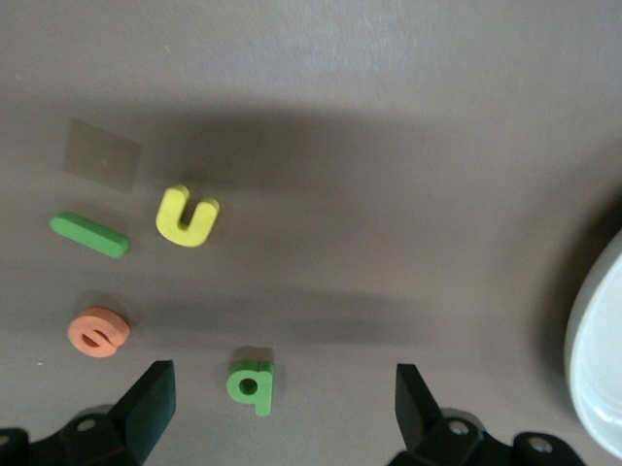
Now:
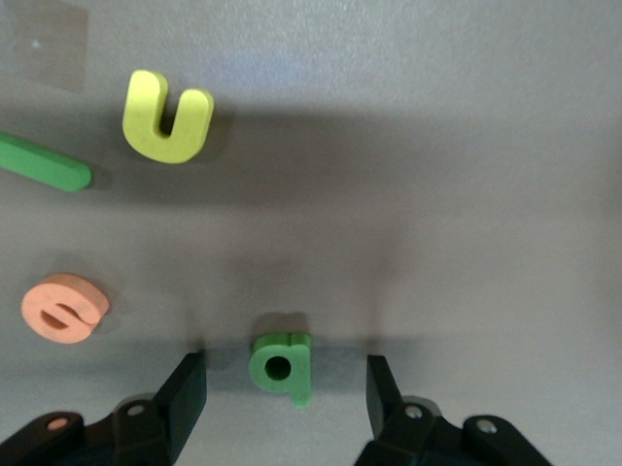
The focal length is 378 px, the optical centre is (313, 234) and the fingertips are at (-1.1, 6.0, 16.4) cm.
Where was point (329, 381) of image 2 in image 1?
[286, 397]
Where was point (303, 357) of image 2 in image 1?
[267, 380]
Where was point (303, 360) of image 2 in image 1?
[267, 382]
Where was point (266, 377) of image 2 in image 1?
[238, 392]
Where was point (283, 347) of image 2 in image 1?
[253, 372]
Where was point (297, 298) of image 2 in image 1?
[268, 337]
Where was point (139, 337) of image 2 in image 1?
[149, 356]
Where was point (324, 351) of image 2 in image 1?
[283, 377]
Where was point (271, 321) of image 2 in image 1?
[246, 352]
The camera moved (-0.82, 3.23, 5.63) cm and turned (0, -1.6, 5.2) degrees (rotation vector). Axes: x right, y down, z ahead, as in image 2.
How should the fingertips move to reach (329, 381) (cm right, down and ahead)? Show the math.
Match in image 1: (286, 397)
Lens distortion: small
Without the rotation = (286, 397) rotated by (0, 1.6, -5.2) degrees = (311, 398)
Parallax in x = 311 - 329 = -18 px
Pixels from centre = 311 - 313 = -2 px
Depth = (focal length * move right - pixels from centre * move ahead) / parallax = (378 * (-0.82) - (-2) * 5.63) / (-18) = (-309.96 - (-11.26)) / (-18) = -298.7 / (-18) = 16.6 cm
Right of the camera = (x - centre x) * depth / focal length = (329 - 313) * 16.6 / 378 = 0.7 cm
Down from the camera = (y - centre y) * depth / focal length = (381 - 234) * 16.6 / 378 = 6.5 cm
Offset = (right, down, depth) - fingertips = (0.7, 6.5, 16.6) - (-1.1, 6.0, 16.4) = (1.8, 0.5, 0.2) cm
Between the fingers? yes
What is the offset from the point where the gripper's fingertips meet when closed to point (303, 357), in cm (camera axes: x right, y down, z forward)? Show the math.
Match in image 1: (267, 380)
Lens distortion: small
Without the rotation = (267, 380) rotated by (0, 1.6, -5.2) degrees = (291, 383)
Parallax in y = 383 - 357 = 26 px
Pixels from centre = 383 - 234 = 149 px
Depth = (focal length * move down - pixels from centre * move ahead) / parallax = (378 * 3.23 - 149 * 5.63) / 26 = (1220.94 - 838.87) / 26 = 382.07 / 26 = 14.7 cm
Right of the camera = (x - centre x) * depth / focal length = (303 - 313) * 14.7 / 378 = -0.4 cm
Down from the camera = (y - centre y) * depth / focal length = (357 - 234) * 14.7 / 378 = 4.8 cm
Offset = (right, down, depth) - fingertips = (-0.4, 4.8, 14.7) - (-1.1, 6.0, 16.4) = (0.7, -1.2, -1.7) cm
Between the fingers? maybe
